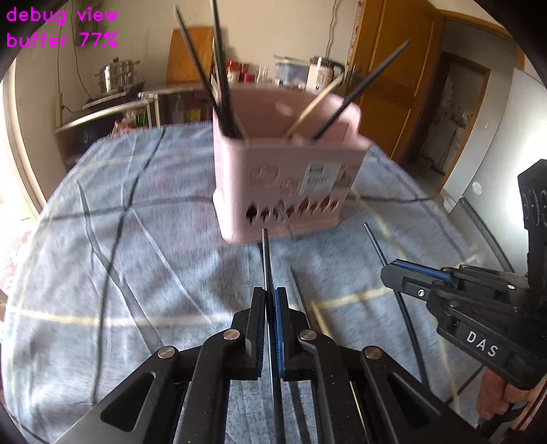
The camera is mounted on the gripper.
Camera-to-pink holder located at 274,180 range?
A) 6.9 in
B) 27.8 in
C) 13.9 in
A)
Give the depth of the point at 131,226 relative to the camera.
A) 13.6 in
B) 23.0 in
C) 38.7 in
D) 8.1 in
D)
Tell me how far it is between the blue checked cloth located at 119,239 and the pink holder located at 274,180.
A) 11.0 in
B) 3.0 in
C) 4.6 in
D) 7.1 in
D)
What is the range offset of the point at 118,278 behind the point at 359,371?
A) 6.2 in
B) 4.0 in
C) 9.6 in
B)
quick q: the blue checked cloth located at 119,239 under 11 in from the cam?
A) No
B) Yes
B)
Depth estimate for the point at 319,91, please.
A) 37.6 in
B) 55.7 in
A)
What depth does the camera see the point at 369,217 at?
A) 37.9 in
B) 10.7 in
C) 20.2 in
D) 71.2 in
B)
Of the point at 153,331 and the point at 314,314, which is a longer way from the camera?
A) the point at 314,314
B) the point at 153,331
A)
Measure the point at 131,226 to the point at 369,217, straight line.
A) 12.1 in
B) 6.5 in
A)
